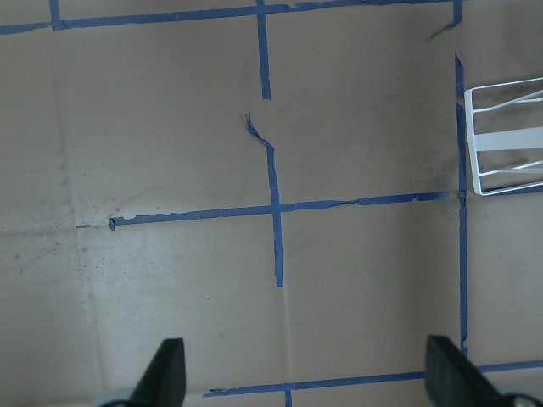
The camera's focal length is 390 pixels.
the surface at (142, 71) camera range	468 mm
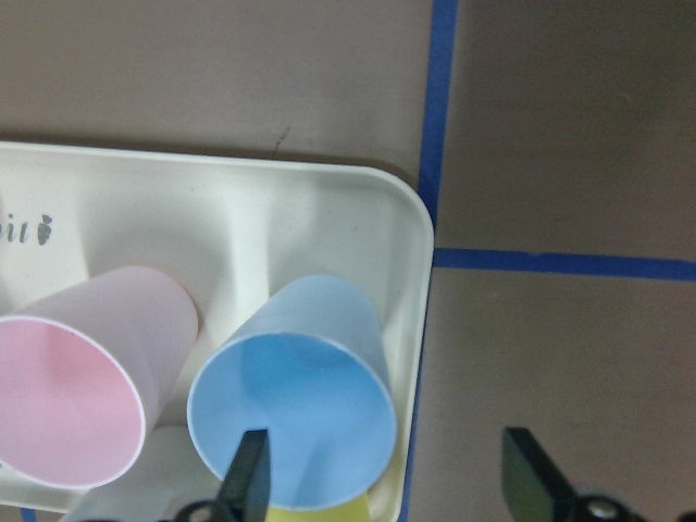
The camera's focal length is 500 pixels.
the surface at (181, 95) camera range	228 mm
